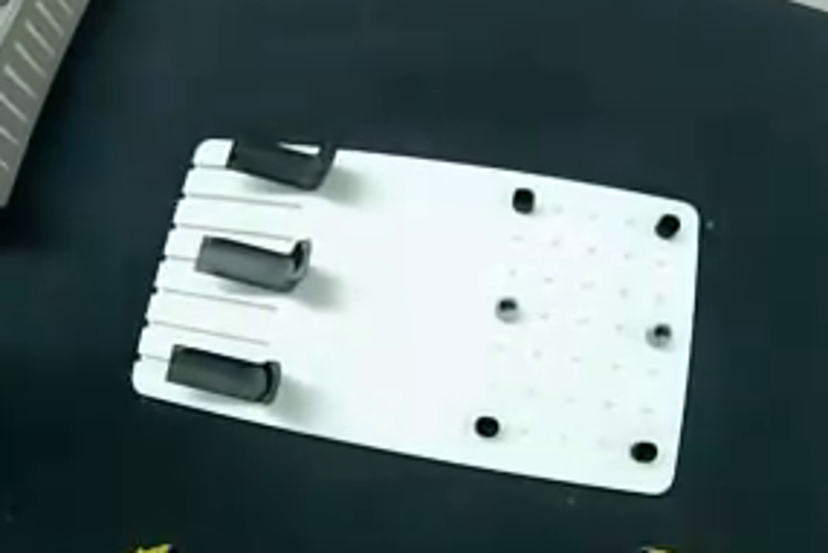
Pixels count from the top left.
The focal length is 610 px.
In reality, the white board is 15.9 cm wide.
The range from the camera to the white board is 31.4 cm.
